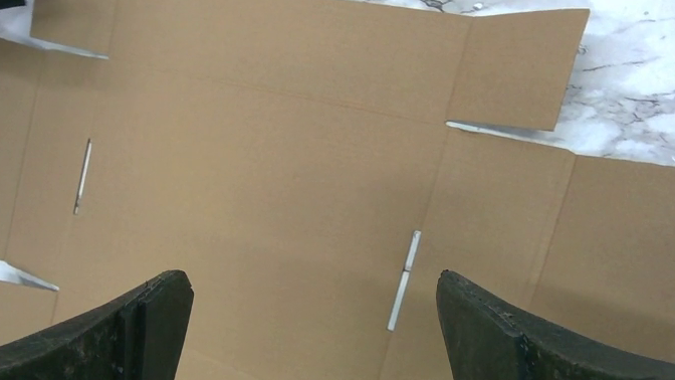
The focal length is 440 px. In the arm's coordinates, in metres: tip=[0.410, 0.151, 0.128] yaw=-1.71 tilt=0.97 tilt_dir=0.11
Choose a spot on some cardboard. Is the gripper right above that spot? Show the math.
Cardboard: pixel (263, 107)
Going straight down, the gripper lands at: (384, 267)
Error right in the picture ≈ -0.077 m
Error up in the picture ≈ 0.102 m
Picture right, in the arm's axes = (cos(yaw), sin(yaw)) = (cos(-1.71), sin(-1.71)) = (-0.139, -0.990)
Picture up, in the arm's axes = (-sin(yaw), cos(yaw)) = (0.990, -0.139)
Move = error right * picture right + error up * picture up = -0.077 * (-0.139, -0.990) + 0.102 * (0.990, -0.139) = (0.112, 0.062) m
Goal = tip + move = (0.410, 0.151) + (0.112, 0.062) = (0.522, 0.213) m
Length of the move = sqrt(0.112^2 + 0.062^2) = 0.128 m
Lined up (within 0.02 m)? 0.128 >= 0.02, so no
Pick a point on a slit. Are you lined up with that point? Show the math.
Slit: pixel (85, 161)
Going straight down, the gripper lands at: (384, 267)
Error right in the picture ≈ -0.231 m
Error up in the picture ≈ 0.080 m
Picture right, in the arm's axes = (cos(yaw), sin(yaw)) = (cos(-1.71), sin(-1.71)) = (-0.139, -0.990)
Picture up, in the arm's axes = (-sin(yaw), cos(yaw)) = (0.990, -0.139)
Move = error right * picture right + error up * picture up = -0.231 * (-0.139, -0.990) + 0.080 * (0.990, -0.139) = (0.111, 0.218) m
Goal = tip + move = (0.410, 0.151) + (0.111, 0.218) = (0.521, 0.369) m
Length of the move = sqrt(0.111^2 + 0.218^2) = 0.245 m
Lined up (within 0.02 m)? 0.245 >= 0.02, so no
